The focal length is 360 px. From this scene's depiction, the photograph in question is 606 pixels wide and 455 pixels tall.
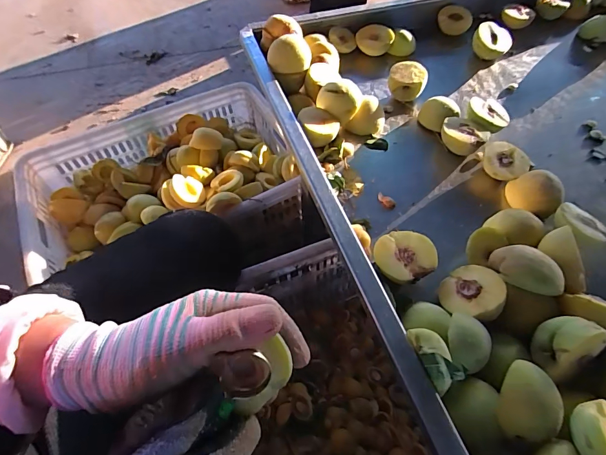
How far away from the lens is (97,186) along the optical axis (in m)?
0.791

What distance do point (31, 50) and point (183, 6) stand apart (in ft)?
2.195

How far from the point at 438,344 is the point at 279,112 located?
1.198 feet

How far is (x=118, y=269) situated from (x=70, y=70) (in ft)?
4.447

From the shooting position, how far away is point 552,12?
72.1 centimetres

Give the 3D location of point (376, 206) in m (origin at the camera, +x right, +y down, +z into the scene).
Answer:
(0.096, -0.027, 0.468)

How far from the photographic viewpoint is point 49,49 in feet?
4.945

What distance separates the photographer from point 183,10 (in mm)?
1624

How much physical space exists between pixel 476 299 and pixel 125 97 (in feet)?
4.349

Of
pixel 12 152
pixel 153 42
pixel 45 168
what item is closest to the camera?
pixel 45 168

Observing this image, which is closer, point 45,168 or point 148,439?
point 148,439

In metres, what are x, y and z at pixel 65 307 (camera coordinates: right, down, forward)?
(-0.167, 0.056, 0.253)

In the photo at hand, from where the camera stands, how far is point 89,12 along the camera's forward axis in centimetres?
168.1

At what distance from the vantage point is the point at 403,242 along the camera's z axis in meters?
0.405

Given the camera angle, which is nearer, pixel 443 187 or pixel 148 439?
pixel 148 439

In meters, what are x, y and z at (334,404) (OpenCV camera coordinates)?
(0.049, 0.277, 0.563)

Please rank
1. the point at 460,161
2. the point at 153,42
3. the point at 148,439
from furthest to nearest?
the point at 153,42, the point at 460,161, the point at 148,439

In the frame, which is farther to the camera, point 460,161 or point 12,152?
point 12,152

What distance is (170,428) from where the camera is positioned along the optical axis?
0.195 m

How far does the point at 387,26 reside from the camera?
662mm

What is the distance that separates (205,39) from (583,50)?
136.6 cm

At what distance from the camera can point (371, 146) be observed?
0.536m

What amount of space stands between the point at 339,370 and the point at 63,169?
70.7cm
